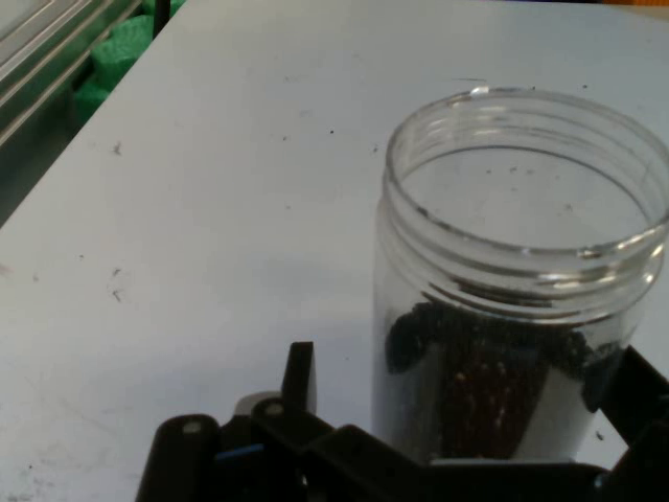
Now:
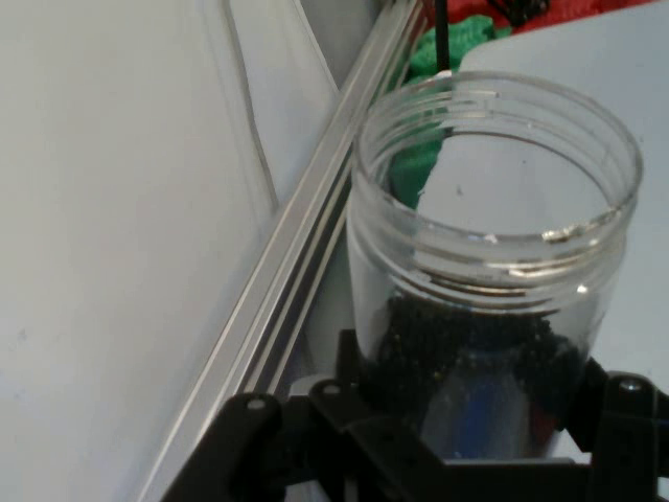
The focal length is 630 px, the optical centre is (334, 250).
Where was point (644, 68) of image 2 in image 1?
[360, 64]
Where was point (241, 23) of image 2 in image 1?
out of view
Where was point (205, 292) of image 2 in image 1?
out of view
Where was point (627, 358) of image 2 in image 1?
[225, 385]
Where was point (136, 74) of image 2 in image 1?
out of view
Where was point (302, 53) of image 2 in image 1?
out of view
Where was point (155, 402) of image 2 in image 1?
out of view
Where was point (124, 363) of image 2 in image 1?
out of view
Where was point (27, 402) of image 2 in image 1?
out of view
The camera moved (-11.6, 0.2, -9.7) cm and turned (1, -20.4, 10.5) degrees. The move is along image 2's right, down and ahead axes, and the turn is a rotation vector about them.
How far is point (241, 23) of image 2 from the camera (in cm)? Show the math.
Same point in image 1: out of view, so can't triangulate
Estimated depth ≈ 75.0 cm
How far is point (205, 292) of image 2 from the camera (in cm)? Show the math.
Same point in image 1: out of view, so can't triangulate
Estimated depth ≈ 65.0 cm
